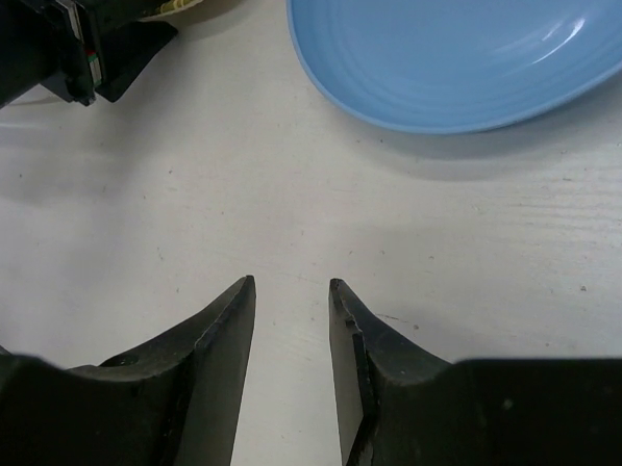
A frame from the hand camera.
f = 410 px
How far do you reckon the spot at (383, 178) is from the spot at (548, 192), in inches? -> 3.0 inches.
What's the range from the camera to the spot at (4, 332), in inches? -> 18.9 inches.
Find the depth of the round blue plate located at (465, 48). In inches, please. -> 7.5 inches.
